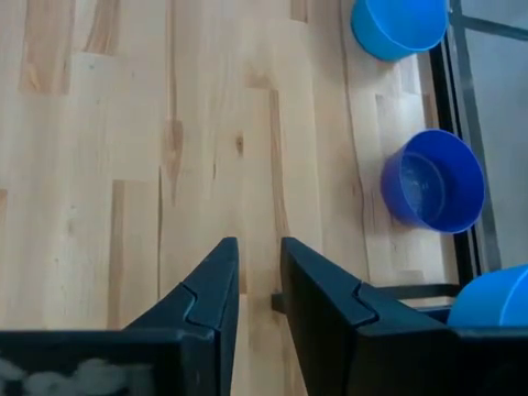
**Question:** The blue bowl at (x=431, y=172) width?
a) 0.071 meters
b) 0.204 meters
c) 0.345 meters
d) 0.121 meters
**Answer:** d

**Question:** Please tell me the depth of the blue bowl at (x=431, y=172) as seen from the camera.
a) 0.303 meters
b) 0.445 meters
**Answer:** b

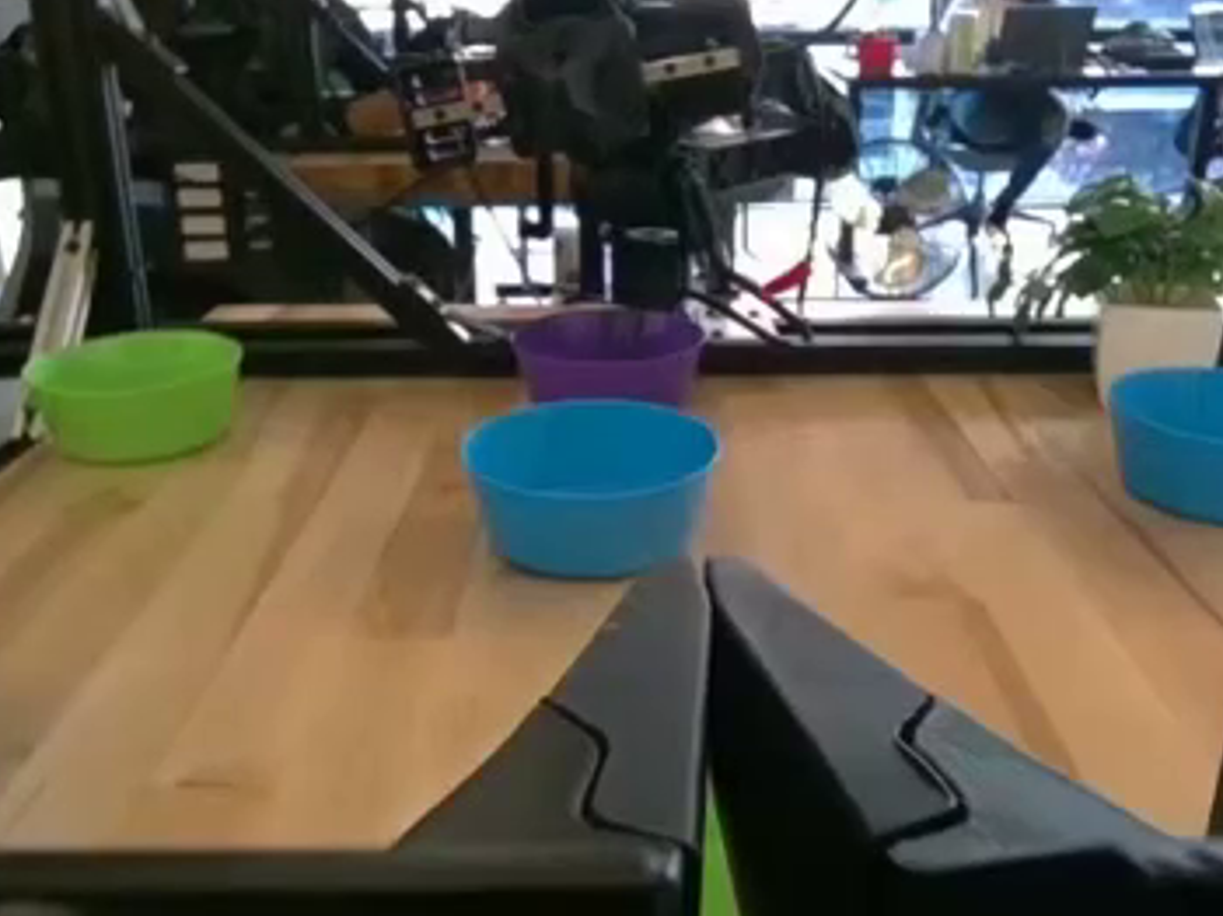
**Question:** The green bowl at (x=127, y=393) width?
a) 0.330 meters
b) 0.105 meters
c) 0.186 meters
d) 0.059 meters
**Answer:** b

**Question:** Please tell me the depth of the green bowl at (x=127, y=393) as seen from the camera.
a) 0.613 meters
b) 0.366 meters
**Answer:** a

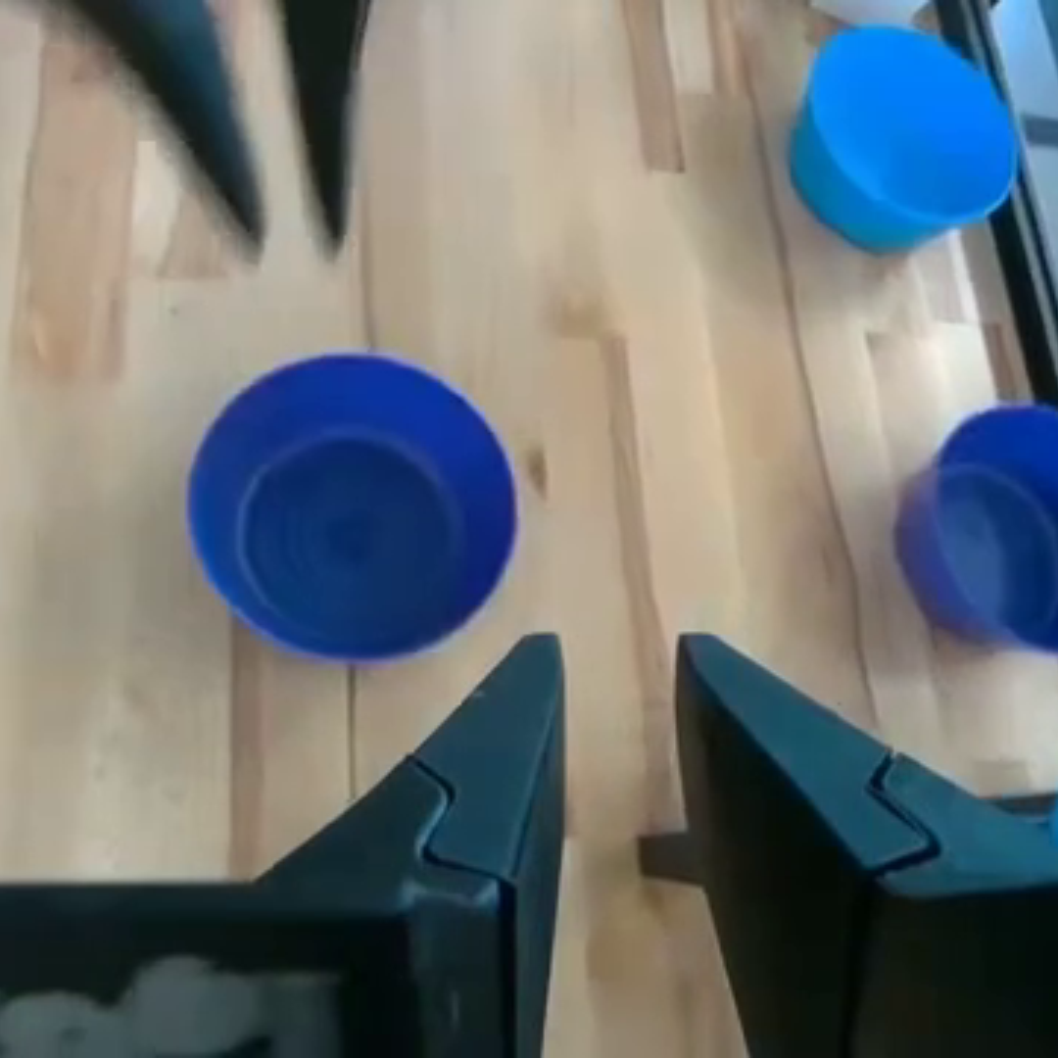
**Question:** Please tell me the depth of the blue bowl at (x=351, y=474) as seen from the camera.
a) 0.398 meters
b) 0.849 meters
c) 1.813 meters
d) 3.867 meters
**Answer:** a

